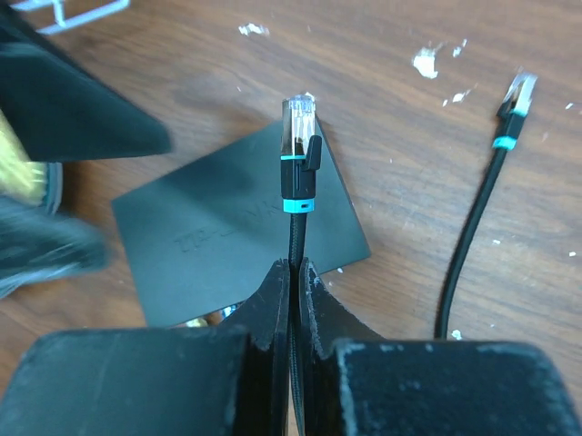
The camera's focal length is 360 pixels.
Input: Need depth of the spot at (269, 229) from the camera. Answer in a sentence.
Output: The spot at (269, 229) has a depth from the camera of 22.5 centimeters.
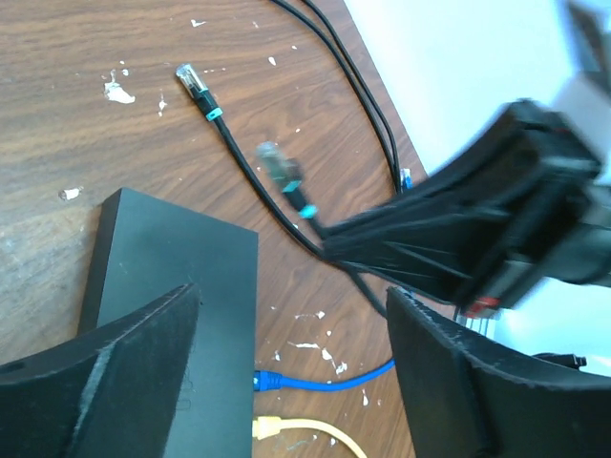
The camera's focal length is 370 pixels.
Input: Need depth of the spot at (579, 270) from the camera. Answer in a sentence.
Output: The spot at (579, 270) has a depth from the camera of 18.3 centimeters.
